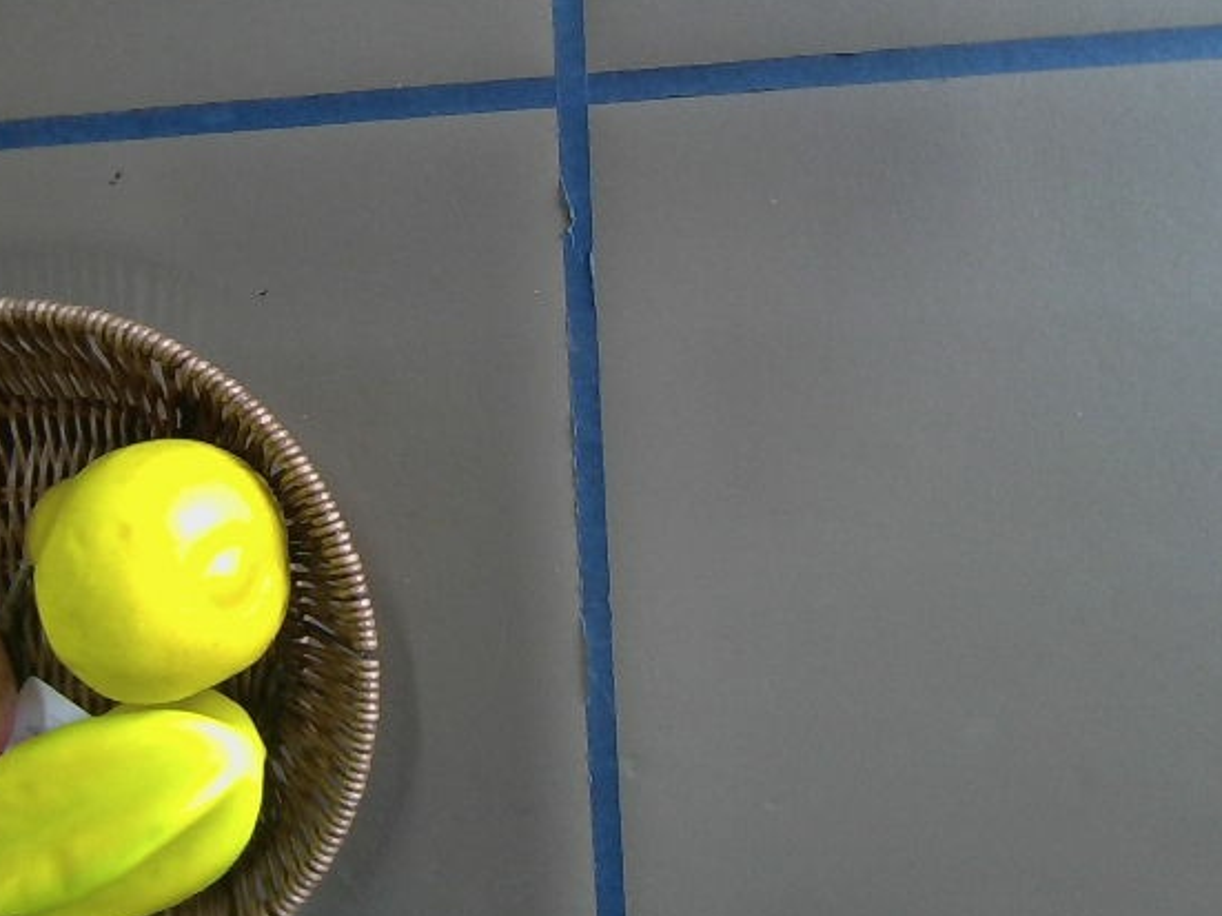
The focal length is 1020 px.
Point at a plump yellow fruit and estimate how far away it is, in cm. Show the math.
Pixel: (158, 551)
Edge pixels: (121, 448), (201, 688)
Size in pixels = sqrt((201 - 121)^2 + (688 - 448)^2) = 253 px
Physical size: about 7.3 cm
Distance from the camera = focal length * physical size / size in pixels = 1020 * 7.3 / 253 = 29.4 cm
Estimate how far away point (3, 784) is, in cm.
30.8
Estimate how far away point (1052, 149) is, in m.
0.323
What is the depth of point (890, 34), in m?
0.325
